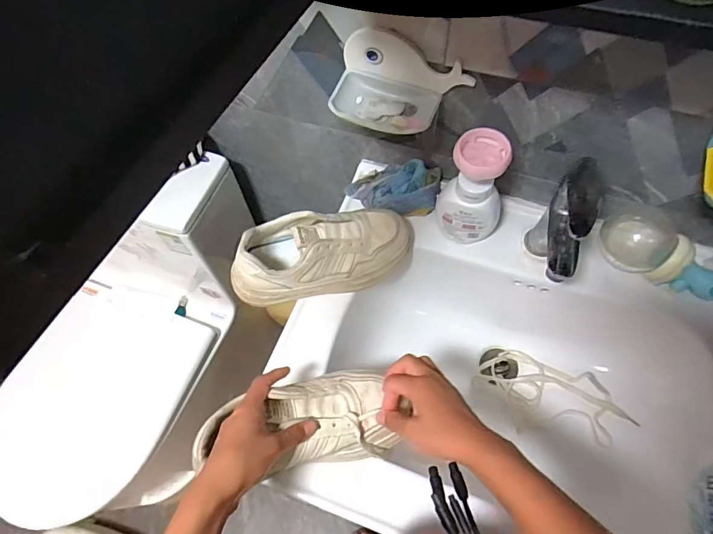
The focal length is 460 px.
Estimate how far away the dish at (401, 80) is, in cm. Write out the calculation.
Edges: (353, 32), (475, 86)
Real size across the view ≈ 15.8 cm
Size in pixels = √((475 − 353)² + (86 − 32)²) = 133 px
Distance from the camera = focal length × real size ÷ size in pixels = 460 × 15.8 ÷ 133 = 54.6 cm
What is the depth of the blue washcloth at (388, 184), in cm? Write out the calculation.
Edges: (345, 188), (435, 206)
Real size across the view ≈ 13.3 cm
Size in pixels = √((435 − 345)² + (206 − 188)²) = 92 px
Distance from the camera = focal length × real size ÷ size in pixels = 460 × 13.3 ÷ 92 = 66.5 cm
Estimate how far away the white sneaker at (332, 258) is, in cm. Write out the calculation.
Edges: (230, 268), (413, 235)
Real size across the view ≈ 24.2 cm
Size in pixels = √((413 − 230)² + (268 − 235)²) = 186 px
Distance from the camera = focal length × real size ÷ size in pixels = 460 × 24.2 ÷ 186 = 59.8 cm
